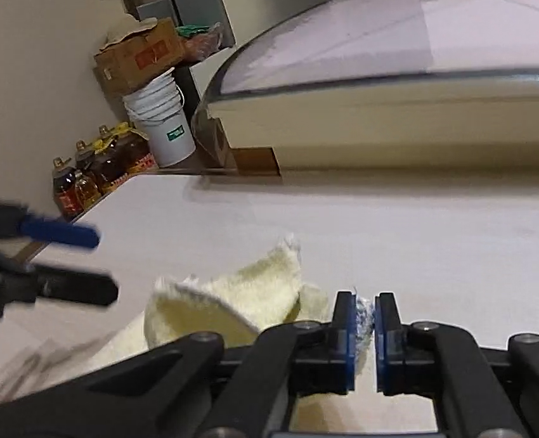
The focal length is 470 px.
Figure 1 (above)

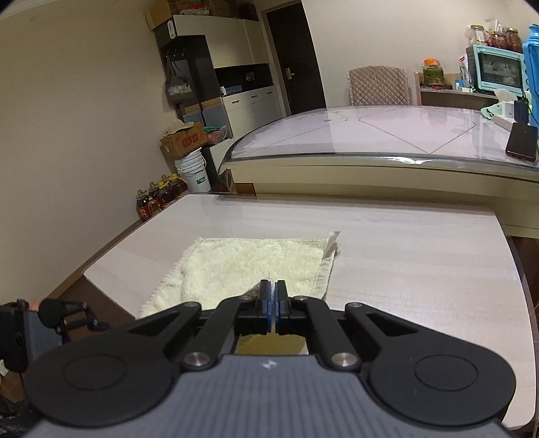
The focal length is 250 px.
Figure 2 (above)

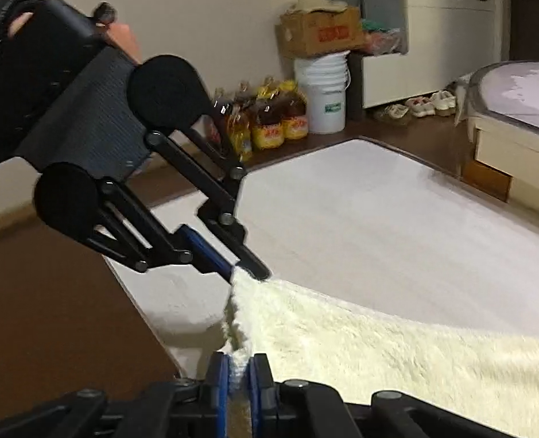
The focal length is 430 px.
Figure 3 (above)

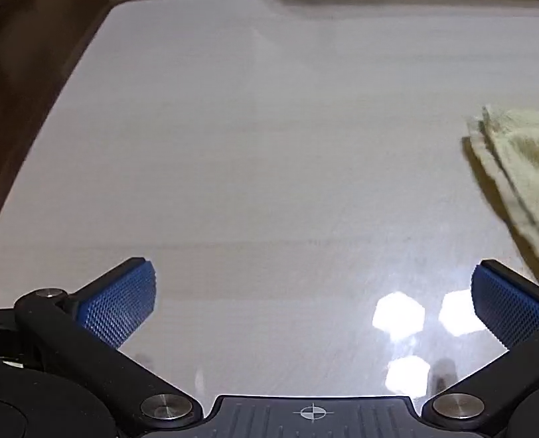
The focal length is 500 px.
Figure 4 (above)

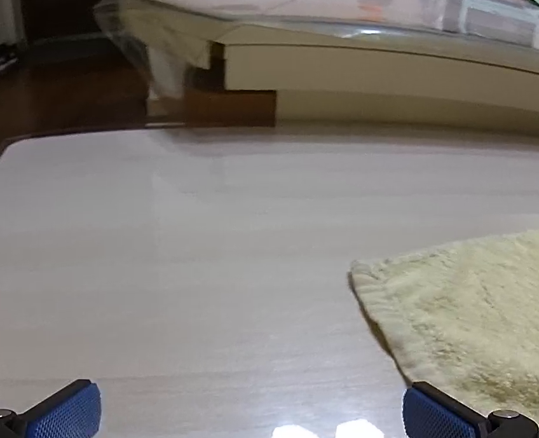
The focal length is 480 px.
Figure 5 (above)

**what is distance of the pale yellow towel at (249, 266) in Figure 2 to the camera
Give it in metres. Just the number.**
0.37

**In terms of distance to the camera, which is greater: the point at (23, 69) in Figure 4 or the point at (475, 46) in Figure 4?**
point at (23, 69) in Figure 4

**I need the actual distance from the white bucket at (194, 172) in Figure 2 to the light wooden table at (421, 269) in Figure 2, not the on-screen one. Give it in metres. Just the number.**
2.44

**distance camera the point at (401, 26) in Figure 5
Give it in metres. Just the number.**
0.39

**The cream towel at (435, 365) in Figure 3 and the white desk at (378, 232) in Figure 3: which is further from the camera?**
white desk

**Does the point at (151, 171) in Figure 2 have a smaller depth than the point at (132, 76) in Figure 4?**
Nope.

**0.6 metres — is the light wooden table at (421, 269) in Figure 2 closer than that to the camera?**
Yep.

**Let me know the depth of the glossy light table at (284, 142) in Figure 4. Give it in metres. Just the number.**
0.26

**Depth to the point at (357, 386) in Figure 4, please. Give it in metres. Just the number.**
0.17

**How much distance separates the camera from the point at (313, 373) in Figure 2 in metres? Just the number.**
0.05

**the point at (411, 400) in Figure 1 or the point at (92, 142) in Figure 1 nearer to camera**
point at (411, 400) in Figure 1

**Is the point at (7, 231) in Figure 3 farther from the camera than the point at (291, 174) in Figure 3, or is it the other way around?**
point at (7, 231) in Figure 3

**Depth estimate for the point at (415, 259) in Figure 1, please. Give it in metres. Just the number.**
0.32

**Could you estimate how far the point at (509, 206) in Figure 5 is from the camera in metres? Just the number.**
0.33

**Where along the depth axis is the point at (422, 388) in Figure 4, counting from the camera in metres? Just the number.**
0.17

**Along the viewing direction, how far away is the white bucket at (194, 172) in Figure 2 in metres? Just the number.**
2.43

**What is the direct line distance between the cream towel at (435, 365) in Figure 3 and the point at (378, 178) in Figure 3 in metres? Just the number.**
0.28

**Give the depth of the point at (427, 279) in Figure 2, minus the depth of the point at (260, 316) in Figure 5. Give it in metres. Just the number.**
0.05

